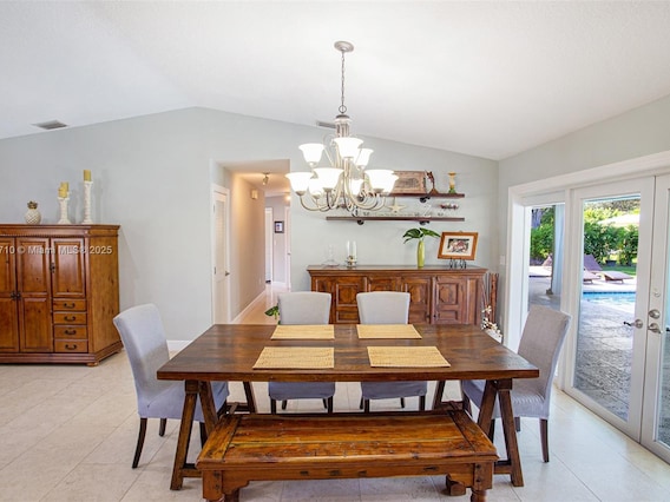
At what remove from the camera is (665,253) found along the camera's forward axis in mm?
2423

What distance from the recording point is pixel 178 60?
124 inches

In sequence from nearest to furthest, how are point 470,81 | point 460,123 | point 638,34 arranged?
point 638,34 → point 470,81 → point 460,123

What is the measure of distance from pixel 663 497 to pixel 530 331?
106 cm

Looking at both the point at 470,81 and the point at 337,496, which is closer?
the point at 337,496

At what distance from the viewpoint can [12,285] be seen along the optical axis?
4079 millimetres

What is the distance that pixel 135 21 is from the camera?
261 centimetres

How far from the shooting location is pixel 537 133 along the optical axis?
3.36m

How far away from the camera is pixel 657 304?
8.14ft

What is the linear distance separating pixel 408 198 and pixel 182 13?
118 inches

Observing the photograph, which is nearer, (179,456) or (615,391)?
(179,456)

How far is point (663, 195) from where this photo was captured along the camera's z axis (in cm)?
243

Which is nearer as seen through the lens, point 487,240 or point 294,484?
point 294,484

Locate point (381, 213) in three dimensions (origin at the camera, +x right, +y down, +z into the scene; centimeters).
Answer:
(56, -44, 456)

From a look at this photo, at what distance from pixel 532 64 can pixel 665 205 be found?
4.09ft

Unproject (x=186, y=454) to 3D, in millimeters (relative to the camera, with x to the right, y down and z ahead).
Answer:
(-889, 1222, 2311)

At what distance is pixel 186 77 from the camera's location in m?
3.51

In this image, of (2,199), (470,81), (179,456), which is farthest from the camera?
(2,199)

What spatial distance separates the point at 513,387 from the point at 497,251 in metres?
2.45

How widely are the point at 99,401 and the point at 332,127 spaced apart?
3.56 metres

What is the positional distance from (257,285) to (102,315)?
373 centimetres

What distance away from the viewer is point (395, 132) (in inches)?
167

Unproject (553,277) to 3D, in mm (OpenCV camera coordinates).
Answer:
(2105, 255, 3666)
